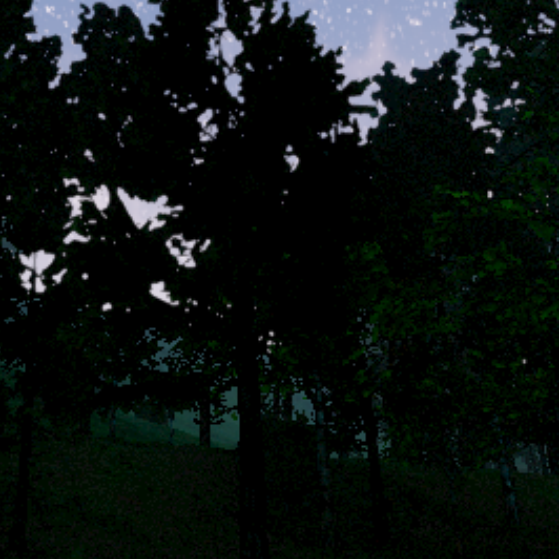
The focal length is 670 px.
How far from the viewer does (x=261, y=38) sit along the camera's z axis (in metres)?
9.18

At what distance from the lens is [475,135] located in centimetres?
6154

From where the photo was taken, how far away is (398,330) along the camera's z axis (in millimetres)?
13305

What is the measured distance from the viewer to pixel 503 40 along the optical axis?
59.6 m

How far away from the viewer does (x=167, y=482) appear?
26205 mm

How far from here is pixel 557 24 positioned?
53.0m

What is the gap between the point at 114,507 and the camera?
22.9 metres

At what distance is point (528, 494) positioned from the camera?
137 ft

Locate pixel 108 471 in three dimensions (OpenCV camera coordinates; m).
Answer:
(-6.51, 7.12, 25.47)

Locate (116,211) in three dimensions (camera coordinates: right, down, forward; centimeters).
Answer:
(-212, -90, 848)

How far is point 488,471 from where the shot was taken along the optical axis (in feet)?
141
